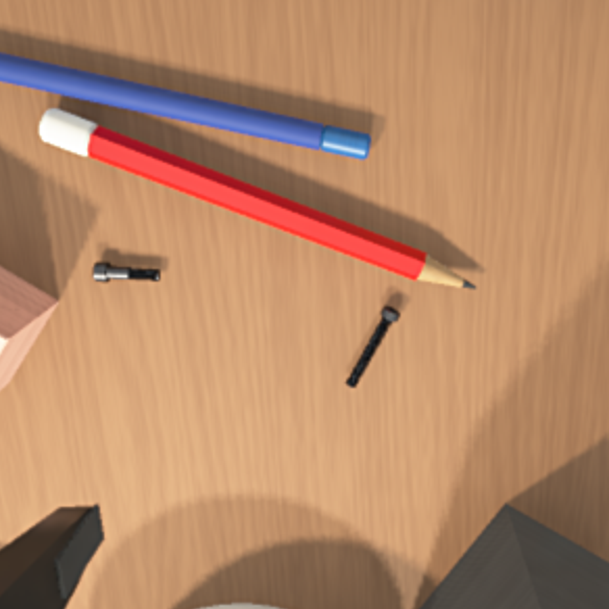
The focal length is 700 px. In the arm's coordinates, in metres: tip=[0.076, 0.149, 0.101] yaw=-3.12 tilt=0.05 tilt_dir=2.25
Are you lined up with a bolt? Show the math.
Bolt: pixel (372, 345)
Where the gripper would land: (380, 299)
Gap right in the image: about -0.003 m
Gap up in the image: about -0.014 m
Image right, in the arm's axes = (cos(yaw), sin(yaw)) = (cos(-3.12), sin(-3.12)) = (-1.000, -0.022)
Image up, in the arm's axes = (-sin(yaw), cos(yaw)) = (0.022, -1.000)
Move = gap right * image right + gap up * image up = -0.003 * (-1.000, -0.022) + (-0.014) * (0.022, -1.000) = (0.003, 0.014) m
New position = tip + move = (0.076, 0.149) + (0.003, 0.014) = (0.079, 0.163) m
Length of the move = sqrt(0.003^2 + 0.014^2) = 0.014 m
Lined up (within 0.02 m)? 0.014 < 0.02, so yes
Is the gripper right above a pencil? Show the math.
Pencil: pixel (242, 197)
Where the gripper would land: (380, 299)
Gap right in the image: about -0.039 m
Gap up in the image: about 0.035 m
Image right, in the arm's axes = (cos(yaw), sin(yaw)) = (cos(-3.12), sin(-3.12)) = (-1.000, -0.022)
Image up, in the arm's axes = (-sin(yaw), cos(yaw)) = (0.022, -1.000)
Move = gap right * image right + gap up * image up = -0.039 * (-1.000, -0.022) + 0.035 * (0.022, -1.000) = (0.040, -0.034) m
New position = tip + move = (0.076, 0.149) + (0.040, -0.034) = (0.116, 0.115) m
Length of the move = sqrt(0.040^2 + (-0.034)^2) = 0.052 m
Lined up (within 0.02 m)? 0.052 >= 0.02, so no
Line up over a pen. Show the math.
Pen: pixel (119, 92)
Where the gripper would land: (380, 299)
Gap right in the image: about -0.070 m
Gap up in the image: about 0.065 m
Image right, in the arm's axes = (cos(yaw), sin(yaw)) = (cos(-3.12), sin(-3.12)) = (-1.000, -0.022)
Image up, in the arm's axes = (-sin(yaw), cos(yaw)) = (0.022, -1.000)
Move = gap right * image right + gap up * image up = -0.070 * (-1.000, -0.022) + 0.065 * (0.022, -1.000) = (0.071, -0.063) m
New position = tip + move = (0.076, 0.149) + (0.071, -0.063) = (0.147, 0.086) m
Length of the move = sqrt(0.071^2 + (-0.063)^2) = 0.095 m
Lined up already (within 0.02 m)? 0.095 >= 0.02, so no
